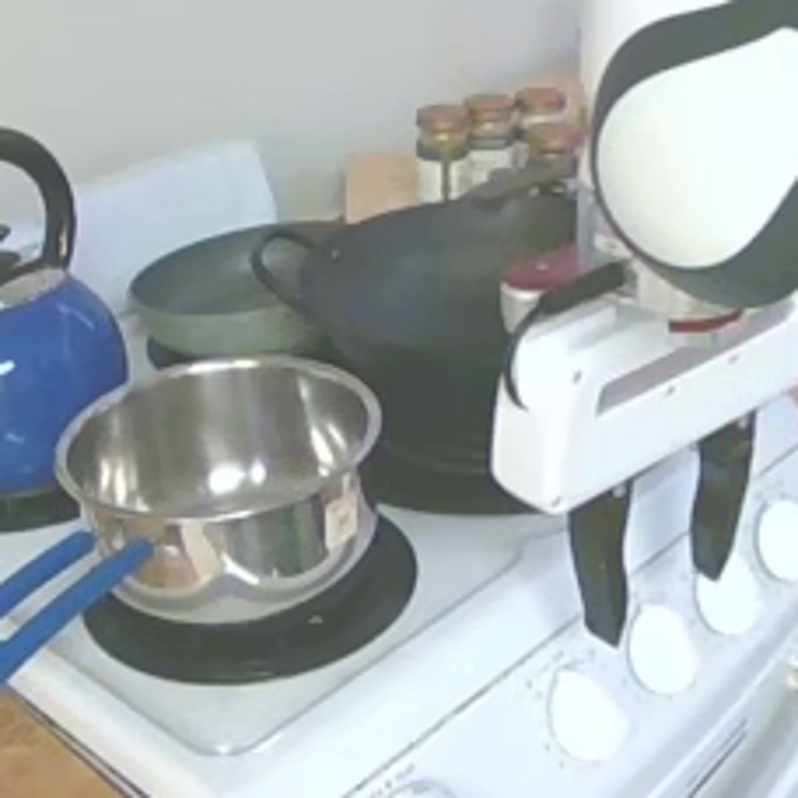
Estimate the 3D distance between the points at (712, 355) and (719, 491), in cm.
9.1
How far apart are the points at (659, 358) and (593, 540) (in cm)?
9.3
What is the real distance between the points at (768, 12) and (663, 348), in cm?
21.7
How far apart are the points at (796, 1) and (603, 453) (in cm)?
24.2
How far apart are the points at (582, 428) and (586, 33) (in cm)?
16.5
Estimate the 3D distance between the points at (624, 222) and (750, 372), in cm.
21.4
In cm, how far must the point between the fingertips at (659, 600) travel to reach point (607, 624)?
4.4
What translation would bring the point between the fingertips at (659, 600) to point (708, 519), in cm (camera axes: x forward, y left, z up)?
0.6, -2.6, 3.9
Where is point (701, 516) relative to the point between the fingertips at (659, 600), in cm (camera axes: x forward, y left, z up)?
0.9, -2.4, 4.0
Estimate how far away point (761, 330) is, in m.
0.64
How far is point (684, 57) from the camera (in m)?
0.44
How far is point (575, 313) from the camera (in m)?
0.58
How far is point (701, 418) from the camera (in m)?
0.63
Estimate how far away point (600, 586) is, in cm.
64.1
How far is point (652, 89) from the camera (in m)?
0.44
